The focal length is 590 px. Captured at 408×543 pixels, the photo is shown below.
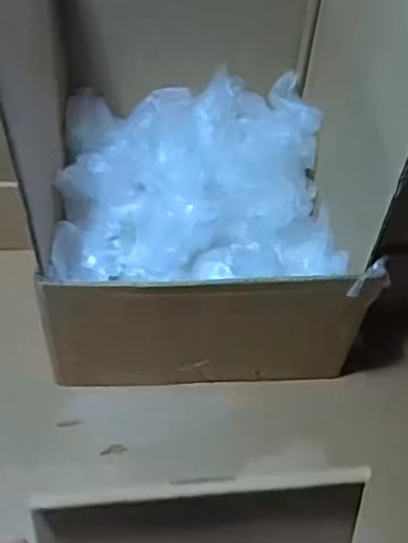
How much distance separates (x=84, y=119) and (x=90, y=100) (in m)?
0.044

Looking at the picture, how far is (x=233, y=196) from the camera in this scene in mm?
627

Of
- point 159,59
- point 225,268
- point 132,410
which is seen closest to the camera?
point 225,268

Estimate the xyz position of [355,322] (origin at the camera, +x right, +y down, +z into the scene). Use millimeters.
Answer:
(147, 52, 582)

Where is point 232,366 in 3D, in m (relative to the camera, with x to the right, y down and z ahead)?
(0.030, 0.103, 0.624)

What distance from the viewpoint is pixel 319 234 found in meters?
0.641

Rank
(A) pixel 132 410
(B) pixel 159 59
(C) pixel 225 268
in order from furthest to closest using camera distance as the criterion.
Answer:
(B) pixel 159 59 → (A) pixel 132 410 → (C) pixel 225 268

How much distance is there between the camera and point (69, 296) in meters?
0.523

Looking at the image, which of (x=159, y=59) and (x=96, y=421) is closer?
(x=96, y=421)

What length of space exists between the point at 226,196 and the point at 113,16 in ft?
0.717

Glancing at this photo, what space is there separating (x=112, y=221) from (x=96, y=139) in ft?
0.440

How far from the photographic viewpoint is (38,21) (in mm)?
553

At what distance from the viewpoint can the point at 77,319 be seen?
541mm

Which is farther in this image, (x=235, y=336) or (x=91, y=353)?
(x=235, y=336)

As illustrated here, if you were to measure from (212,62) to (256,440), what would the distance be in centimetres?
41.0

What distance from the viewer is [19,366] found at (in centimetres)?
58.3

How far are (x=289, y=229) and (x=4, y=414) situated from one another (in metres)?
0.352

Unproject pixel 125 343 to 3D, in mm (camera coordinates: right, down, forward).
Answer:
(-77, 72, 573)

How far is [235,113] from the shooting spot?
702 mm

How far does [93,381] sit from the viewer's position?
587mm

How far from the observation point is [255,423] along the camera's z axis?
0.612 meters

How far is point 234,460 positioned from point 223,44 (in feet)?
1.441

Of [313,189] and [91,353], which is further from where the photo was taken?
[313,189]
